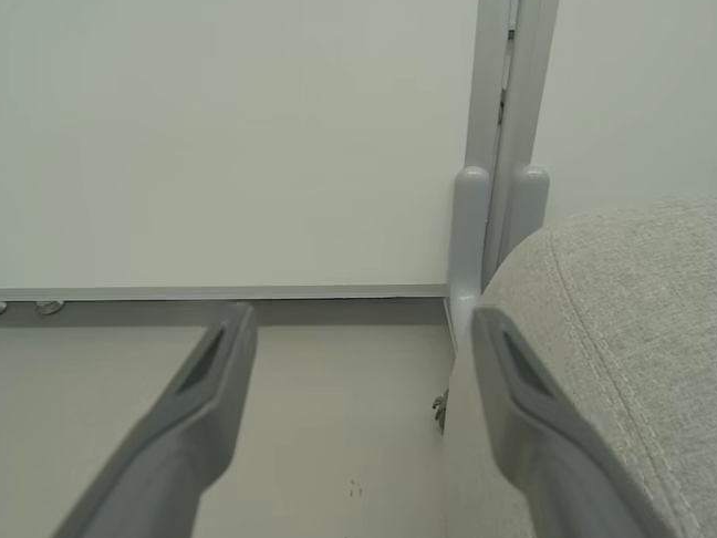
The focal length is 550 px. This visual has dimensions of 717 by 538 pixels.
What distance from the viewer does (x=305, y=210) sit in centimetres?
64.2

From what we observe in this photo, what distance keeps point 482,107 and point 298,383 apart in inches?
14.97

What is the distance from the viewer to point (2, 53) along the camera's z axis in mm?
545

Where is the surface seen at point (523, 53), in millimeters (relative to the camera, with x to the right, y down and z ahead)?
(167, -217, 553)

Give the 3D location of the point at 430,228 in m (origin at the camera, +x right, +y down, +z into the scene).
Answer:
(0.087, -0.048, 0.655)

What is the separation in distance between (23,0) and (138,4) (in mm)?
115

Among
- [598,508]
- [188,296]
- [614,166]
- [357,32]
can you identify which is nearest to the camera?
[598,508]

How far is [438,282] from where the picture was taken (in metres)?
0.697

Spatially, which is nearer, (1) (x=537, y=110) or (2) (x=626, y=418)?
(2) (x=626, y=418)

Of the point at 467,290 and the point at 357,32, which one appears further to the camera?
the point at 467,290

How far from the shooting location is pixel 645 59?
1.806ft

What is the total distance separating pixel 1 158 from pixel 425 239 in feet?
1.652

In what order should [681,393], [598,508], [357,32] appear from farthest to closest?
[357,32] > [681,393] > [598,508]

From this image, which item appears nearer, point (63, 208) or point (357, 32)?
point (357, 32)

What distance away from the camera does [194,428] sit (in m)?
0.079

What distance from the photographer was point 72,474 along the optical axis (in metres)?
0.553

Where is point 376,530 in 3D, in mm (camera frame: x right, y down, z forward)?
(17, 242, 498)

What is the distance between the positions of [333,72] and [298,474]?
0.414 metres

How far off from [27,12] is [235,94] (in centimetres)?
21.7

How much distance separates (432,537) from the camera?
19.35 inches

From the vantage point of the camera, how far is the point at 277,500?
525 millimetres

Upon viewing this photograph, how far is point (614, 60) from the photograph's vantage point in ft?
1.811

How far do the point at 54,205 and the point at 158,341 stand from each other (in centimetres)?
21.8
